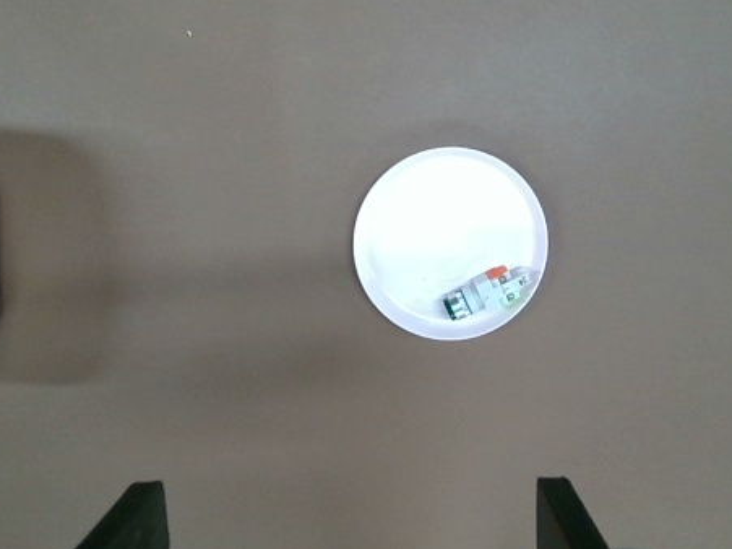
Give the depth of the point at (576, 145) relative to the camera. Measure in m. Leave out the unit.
0.591

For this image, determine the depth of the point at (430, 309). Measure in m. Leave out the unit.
0.626

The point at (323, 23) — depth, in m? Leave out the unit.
0.587

